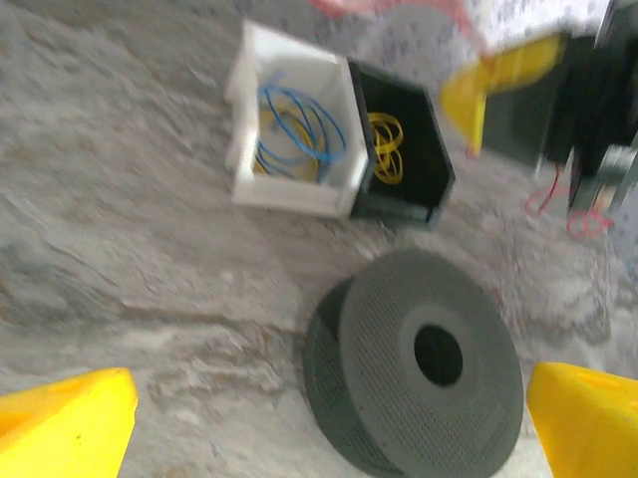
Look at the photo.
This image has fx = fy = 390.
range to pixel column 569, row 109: 19.1cm
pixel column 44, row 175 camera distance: 31.0cm
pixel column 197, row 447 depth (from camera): 28.0cm
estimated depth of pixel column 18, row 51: 34.5cm
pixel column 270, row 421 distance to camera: 31.1cm
